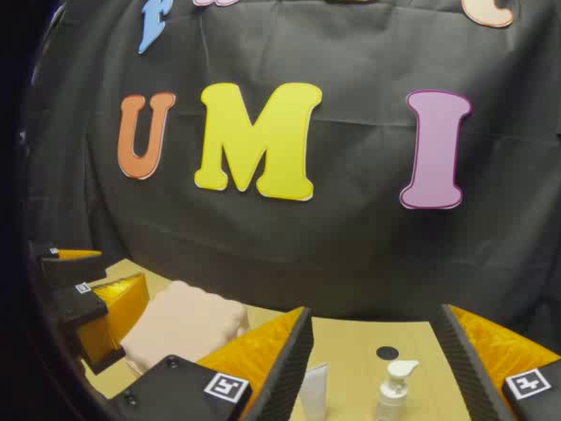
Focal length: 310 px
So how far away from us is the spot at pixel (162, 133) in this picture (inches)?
33.8
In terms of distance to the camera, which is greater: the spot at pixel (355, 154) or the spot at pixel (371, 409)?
spot at pixel (355, 154)
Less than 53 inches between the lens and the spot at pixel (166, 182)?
Yes.
